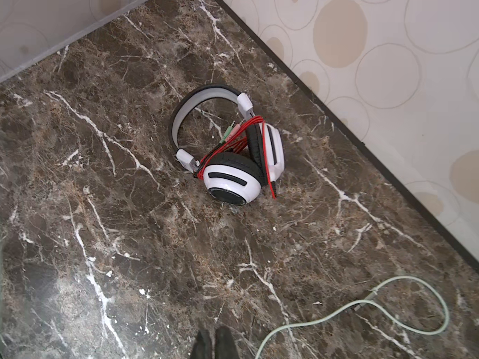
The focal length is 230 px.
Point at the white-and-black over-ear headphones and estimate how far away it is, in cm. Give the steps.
Location: (234, 176)
Opposite edges: (196, 177), (262, 118)
Apparent size = √((262 - 196)² + (177 - 118)²) = 89 px
Real size ≈ 14.7 cm
Distance = focal length × real size / apparent size = 230 × 14.7 / 89 = 38.0 cm
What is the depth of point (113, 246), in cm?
40.8
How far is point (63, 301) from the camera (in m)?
0.38
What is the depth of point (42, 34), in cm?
52.5
